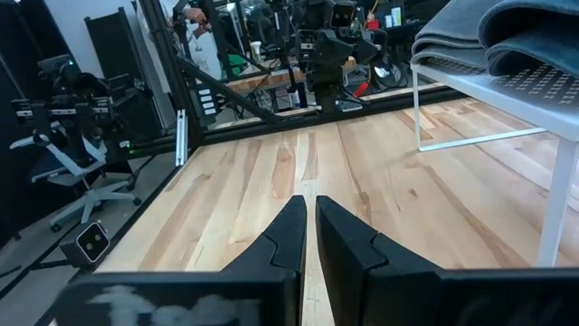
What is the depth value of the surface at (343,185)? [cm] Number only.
48
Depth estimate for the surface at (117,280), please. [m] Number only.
0.03
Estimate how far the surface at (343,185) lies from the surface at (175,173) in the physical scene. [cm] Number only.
40
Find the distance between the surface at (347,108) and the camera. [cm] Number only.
76
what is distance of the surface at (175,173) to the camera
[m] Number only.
0.67
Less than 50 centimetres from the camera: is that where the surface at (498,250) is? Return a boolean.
True
